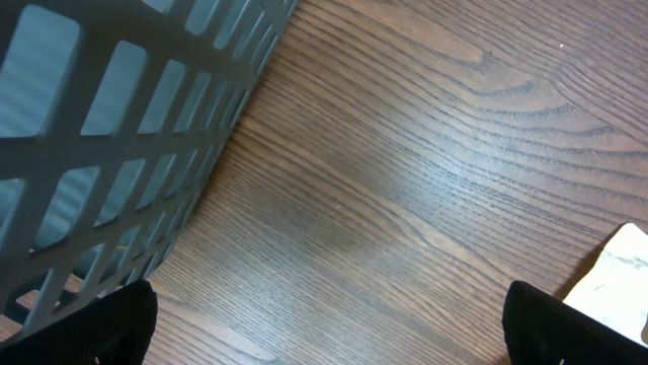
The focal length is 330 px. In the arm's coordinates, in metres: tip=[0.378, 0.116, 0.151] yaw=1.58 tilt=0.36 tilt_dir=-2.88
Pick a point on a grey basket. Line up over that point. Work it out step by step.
Grey basket: pixel (160, 59)
Where the gripper would land: (343, 205)
Offset right in the image ≈ -0.050 m
Offset up in the image ≈ 0.069 m
Image right, in the arm's axes = (cos(yaw), sin(yaw)) = (cos(1.58), sin(1.58)) = (-0.009, 1.000)
Image up, in the arm's axes = (-sin(yaw), cos(yaw)) = (-1.000, -0.009)
Move = offset right * image right + offset up * image up = -0.050 * (-0.009, 1.000) + 0.069 * (-1.000, -0.009) = (-0.069, -0.051) m
Goal = tip + move = (0.378, 0.116) + (-0.069, -0.051) = (0.309, 0.065) m
Distance to move = sqrt((-0.069)^2 + (-0.051)^2) = 0.086 m
Lined up to begin with (within 0.02 m)? 0.086 >= 0.02, so no
